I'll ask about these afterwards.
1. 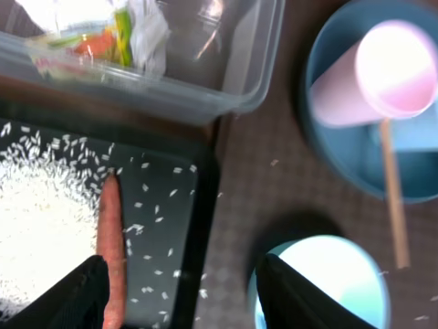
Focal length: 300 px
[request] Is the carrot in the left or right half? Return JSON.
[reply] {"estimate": "left"}
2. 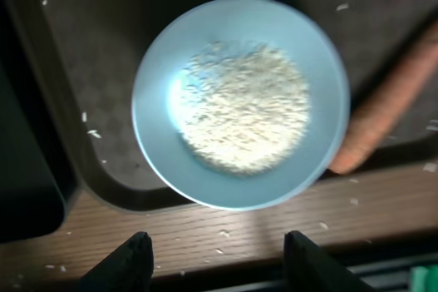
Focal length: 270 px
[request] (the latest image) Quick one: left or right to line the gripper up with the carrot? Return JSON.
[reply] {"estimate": "right"}
